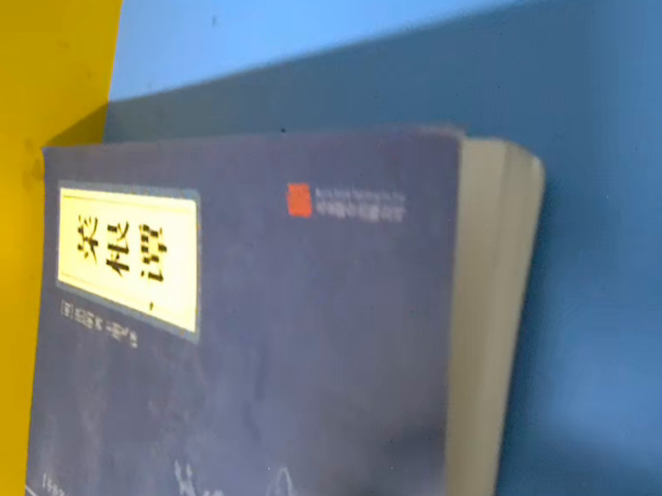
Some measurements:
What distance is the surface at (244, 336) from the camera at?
12.7 cm
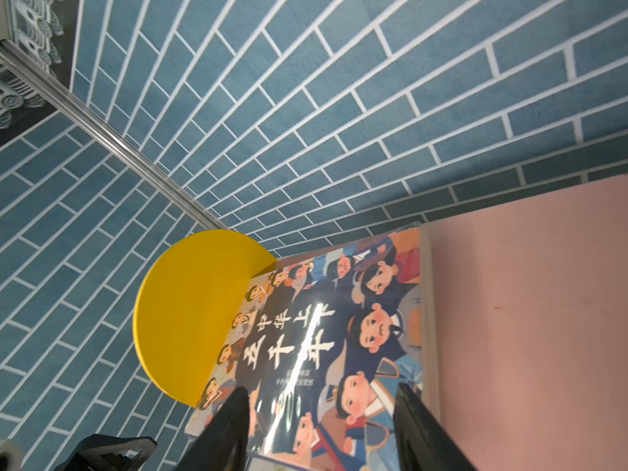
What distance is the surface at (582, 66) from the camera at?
28.1 cm
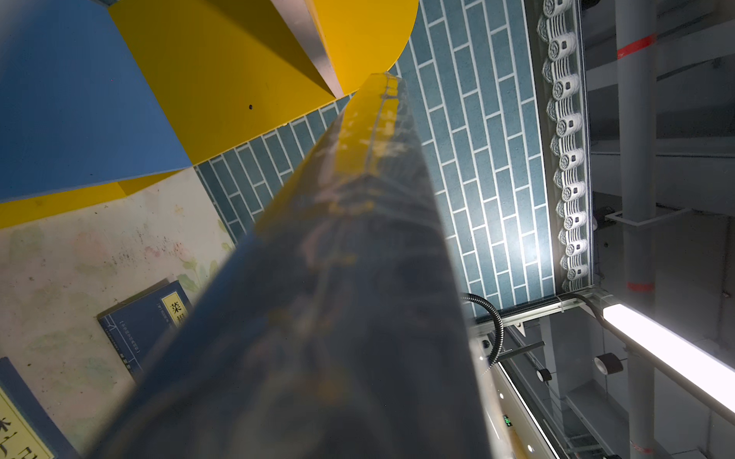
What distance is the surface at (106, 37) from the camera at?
34.1 cm
